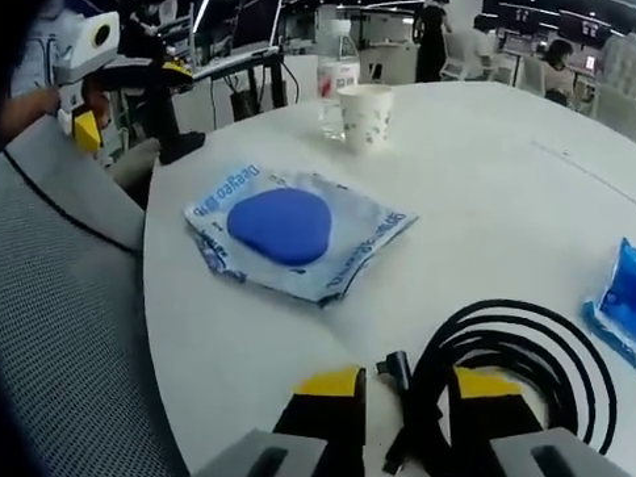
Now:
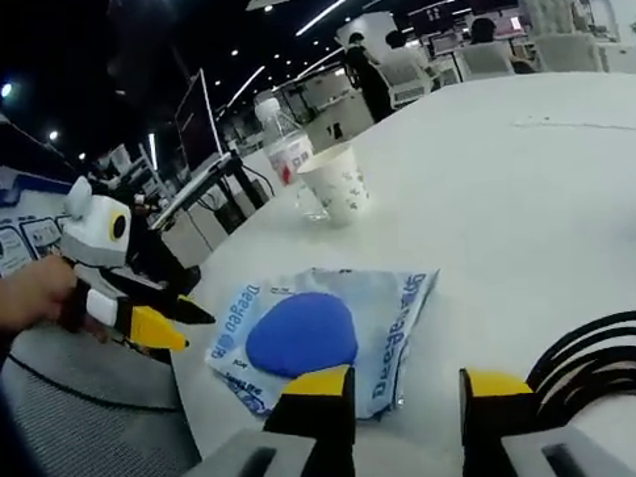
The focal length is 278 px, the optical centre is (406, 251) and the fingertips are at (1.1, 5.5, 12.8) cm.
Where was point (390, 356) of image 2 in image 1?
[354, 261]
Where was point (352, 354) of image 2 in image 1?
[322, 250]
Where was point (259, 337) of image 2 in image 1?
[244, 210]
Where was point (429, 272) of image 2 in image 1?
[409, 216]
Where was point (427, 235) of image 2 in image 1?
[420, 190]
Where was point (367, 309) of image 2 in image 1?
[347, 222]
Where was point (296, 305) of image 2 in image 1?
[287, 197]
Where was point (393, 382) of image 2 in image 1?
[349, 279]
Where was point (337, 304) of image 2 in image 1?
[323, 208]
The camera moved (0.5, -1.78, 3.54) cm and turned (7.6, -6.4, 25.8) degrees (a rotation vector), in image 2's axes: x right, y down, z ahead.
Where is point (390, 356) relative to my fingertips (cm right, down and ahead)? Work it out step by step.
Same point in image 1: (354, 261)
Lens distortion: too large to triangulate
Depth by eye ≈ 14.2 cm
Right of the camera ≈ -0.9 cm
Down from the camera ≈ 5.7 cm
Offset = (right, down, depth) - fingertips = (-0.9, 5.7, 14.2) - (1.1, 5.5, 12.8) = (-2.0, 0.2, 1.4) cm
Between the fingers? maybe
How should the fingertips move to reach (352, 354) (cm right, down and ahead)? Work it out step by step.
Same point in image 1: (322, 250)
Lens distortion: too large to triangulate
Depth by eye ≈ 16.5 cm
Right of the camera ≈ -3.4 cm
Down from the camera ≈ 6.5 cm
Offset = (right, down, depth) - fingertips = (-3.4, 6.5, 16.5) - (1.1, 5.5, 12.8) = (-4.5, 1.0, 3.7) cm
Between the fingers? no
